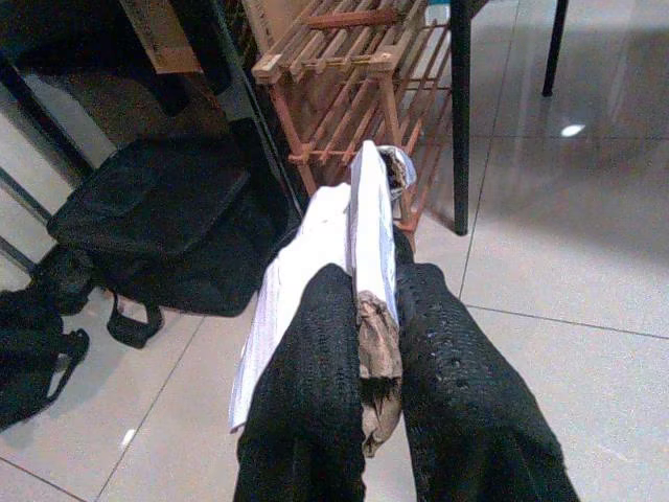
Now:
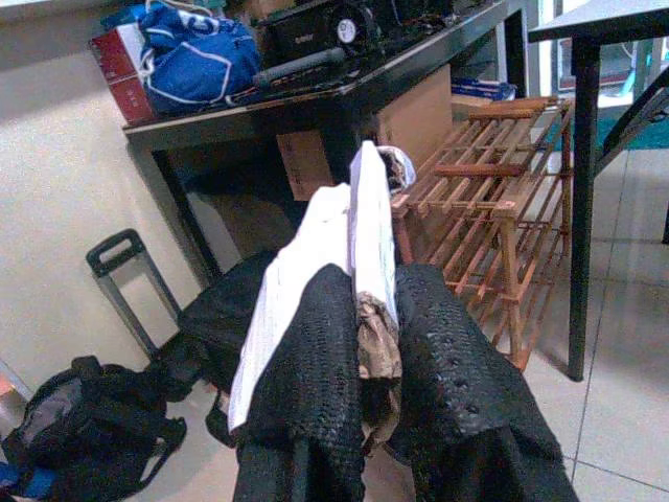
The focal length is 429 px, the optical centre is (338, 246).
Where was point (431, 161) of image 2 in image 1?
[306, 12]
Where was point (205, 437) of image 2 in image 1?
[110, 343]
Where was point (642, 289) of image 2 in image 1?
[523, 142]
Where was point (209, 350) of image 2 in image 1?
[92, 256]
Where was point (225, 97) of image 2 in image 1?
out of view
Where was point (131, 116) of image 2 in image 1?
out of view
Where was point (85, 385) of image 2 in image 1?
out of view
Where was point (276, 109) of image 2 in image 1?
out of view
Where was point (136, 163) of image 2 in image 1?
out of view
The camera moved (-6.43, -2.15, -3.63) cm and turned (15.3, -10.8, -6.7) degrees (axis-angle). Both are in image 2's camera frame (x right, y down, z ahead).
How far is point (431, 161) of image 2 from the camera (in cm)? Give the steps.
Match in image 1: (306, 12)
Lens distortion: small
Corrected for the turn = (306, 12) rotated by (-15.3, 10.8, 6.7) degrees = (405, 146)
Parallax in x = 405 - 431 = -26 px
Pixels from centre = 405 - 338 = 67 px
Depth = (focal length × move right - pixels from centre × move ahead) / parallax = (429 × (-6.43) - 67 × (-3.63)) / (-26) = (-2758.47 - (-243.21)) / (-26) = -2515.26 / (-26) = 96.7 cm
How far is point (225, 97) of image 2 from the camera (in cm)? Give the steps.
Match in image 1: out of view, so can't triangulate
Depth by eye ≈ 97.2 cm
